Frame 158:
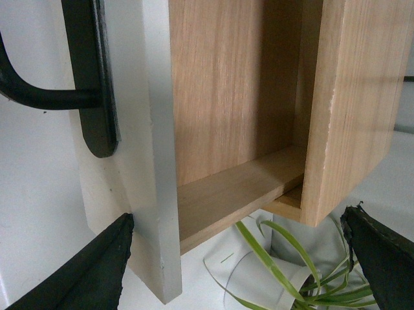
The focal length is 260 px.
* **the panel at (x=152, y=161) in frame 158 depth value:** 8.4 centimeters.
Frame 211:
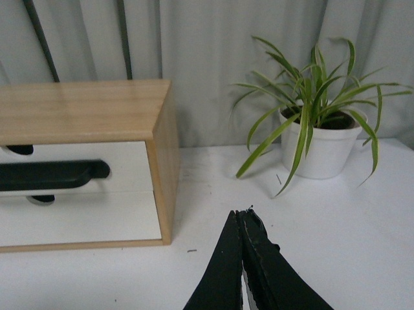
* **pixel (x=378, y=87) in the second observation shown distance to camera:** 54.6 centimeters.
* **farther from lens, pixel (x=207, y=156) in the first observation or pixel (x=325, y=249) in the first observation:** Pixel (x=325, y=249) in the first observation.
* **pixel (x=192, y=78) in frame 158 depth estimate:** 17.1 centimeters.
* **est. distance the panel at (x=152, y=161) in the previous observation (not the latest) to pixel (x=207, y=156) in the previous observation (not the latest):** 11.3 centimeters.
